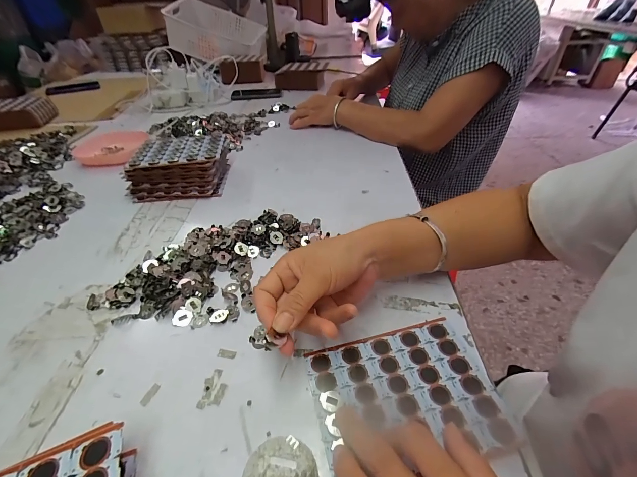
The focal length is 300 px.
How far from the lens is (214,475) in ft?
0.739

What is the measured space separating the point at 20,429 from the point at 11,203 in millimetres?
423

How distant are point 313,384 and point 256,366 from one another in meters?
0.057

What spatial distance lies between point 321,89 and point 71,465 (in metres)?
1.134

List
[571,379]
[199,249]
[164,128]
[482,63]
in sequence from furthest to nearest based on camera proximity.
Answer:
[164,128]
[482,63]
[199,249]
[571,379]

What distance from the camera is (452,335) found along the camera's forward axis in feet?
0.975

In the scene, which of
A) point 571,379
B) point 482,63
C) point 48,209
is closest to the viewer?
point 571,379

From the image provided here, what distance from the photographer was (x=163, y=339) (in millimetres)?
313

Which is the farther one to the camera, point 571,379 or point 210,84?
point 210,84

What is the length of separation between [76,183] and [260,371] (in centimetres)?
54.8

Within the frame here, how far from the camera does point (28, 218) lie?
478mm

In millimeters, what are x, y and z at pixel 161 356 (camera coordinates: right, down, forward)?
(-155, 117, 300)

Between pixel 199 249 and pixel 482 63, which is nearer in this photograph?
pixel 199 249

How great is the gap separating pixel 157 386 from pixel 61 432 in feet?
0.244

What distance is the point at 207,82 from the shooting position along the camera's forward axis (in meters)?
1.055

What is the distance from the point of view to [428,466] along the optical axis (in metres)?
0.184

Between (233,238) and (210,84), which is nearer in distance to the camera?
(233,238)

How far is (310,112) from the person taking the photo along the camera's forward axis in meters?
0.744

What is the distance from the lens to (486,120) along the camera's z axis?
0.685m

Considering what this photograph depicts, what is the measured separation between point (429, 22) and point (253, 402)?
83.2 centimetres

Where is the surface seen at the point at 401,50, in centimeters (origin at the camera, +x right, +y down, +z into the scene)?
(24.0, -54.4, 87.7)

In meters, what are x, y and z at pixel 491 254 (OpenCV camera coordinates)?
(0.203, 0.019, 0.356)

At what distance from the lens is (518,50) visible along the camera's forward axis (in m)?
0.583
